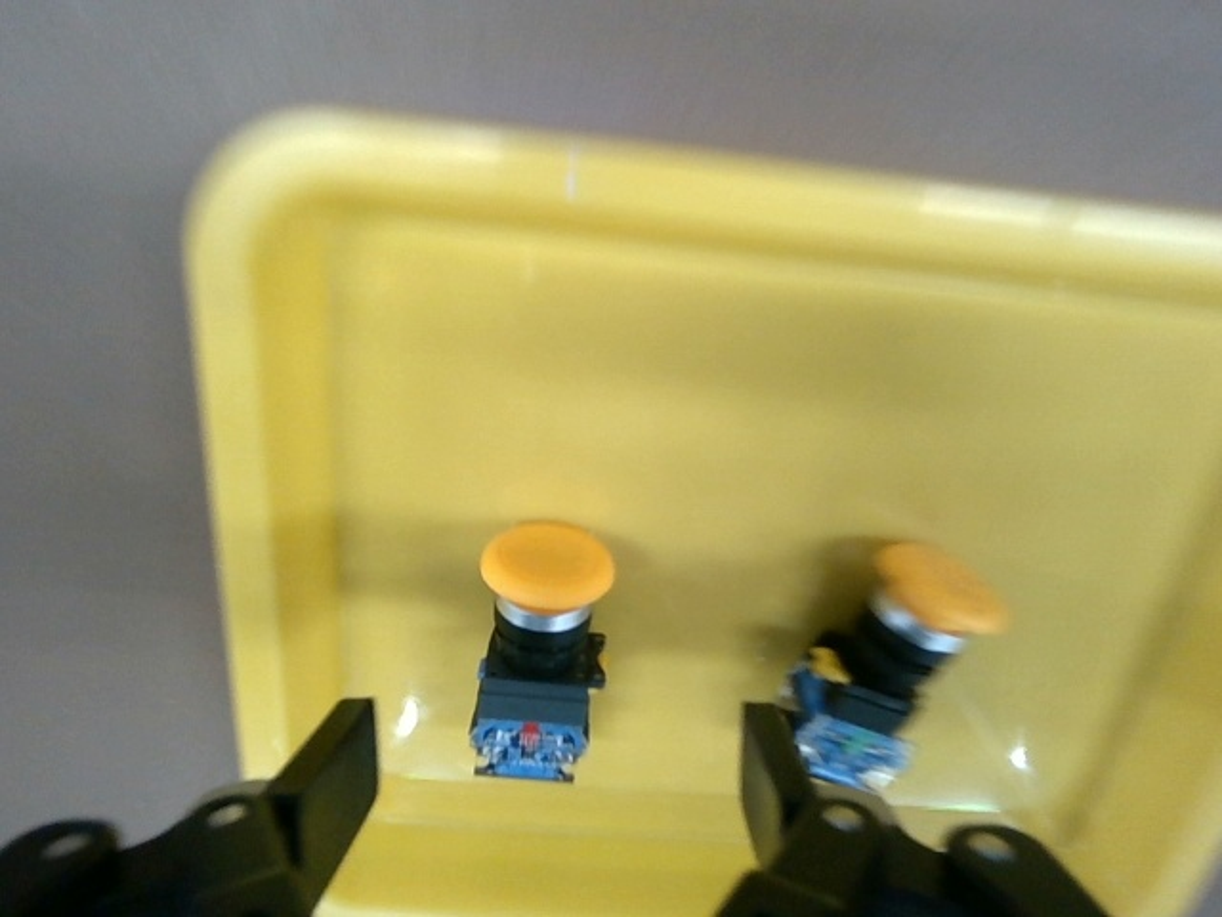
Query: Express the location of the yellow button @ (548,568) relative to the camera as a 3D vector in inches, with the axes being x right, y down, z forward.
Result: (-0.8, 1.2, 8.6)
